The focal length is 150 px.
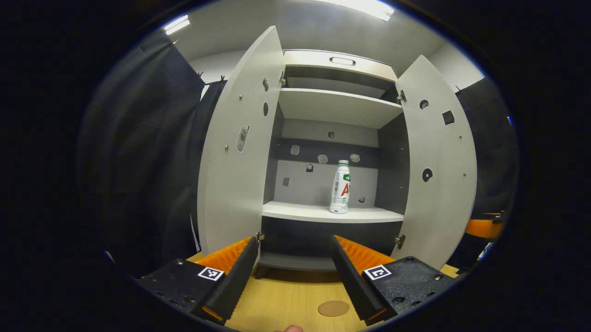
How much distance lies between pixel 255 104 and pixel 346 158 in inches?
20.62

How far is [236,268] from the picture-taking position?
79 millimetres

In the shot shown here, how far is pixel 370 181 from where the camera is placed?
0.657m

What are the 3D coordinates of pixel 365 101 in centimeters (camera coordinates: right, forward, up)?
(25.9, 44.4, 27.6)

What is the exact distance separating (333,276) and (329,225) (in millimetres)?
268

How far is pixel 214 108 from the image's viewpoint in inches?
34.41

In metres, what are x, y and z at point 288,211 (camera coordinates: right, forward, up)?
(-0.019, 0.442, -0.154)

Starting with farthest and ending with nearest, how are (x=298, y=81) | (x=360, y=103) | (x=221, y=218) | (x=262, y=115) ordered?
(x=298, y=81) → (x=360, y=103) → (x=262, y=115) → (x=221, y=218)

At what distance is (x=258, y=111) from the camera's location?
29.5 cm

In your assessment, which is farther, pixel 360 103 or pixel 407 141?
pixel 360 103

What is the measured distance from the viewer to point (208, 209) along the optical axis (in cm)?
15.7

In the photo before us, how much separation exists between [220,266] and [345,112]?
66.0 cm

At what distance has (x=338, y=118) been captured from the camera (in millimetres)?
630

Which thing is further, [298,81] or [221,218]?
[298,81]

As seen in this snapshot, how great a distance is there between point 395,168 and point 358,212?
0.804 ft

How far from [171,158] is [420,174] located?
111.3 cm

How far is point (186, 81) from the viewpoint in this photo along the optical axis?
613mm

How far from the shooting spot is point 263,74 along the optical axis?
273mm

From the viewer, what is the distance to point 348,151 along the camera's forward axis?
2.196 feet

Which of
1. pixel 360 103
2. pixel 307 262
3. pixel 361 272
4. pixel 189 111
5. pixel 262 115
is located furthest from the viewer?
pixel 189 111

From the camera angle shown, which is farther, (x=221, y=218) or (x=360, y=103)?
(x=360, y=103)

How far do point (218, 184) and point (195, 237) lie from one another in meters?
0.923

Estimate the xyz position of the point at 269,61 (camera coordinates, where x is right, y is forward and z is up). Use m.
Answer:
(-0.067, 0.286, 0.320)
